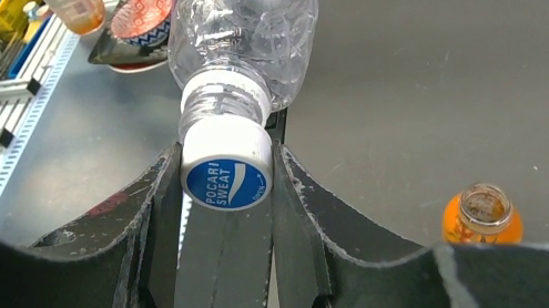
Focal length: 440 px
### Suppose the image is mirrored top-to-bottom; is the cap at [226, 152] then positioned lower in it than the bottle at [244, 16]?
no

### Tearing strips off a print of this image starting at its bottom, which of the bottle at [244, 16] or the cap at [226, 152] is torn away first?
the cap

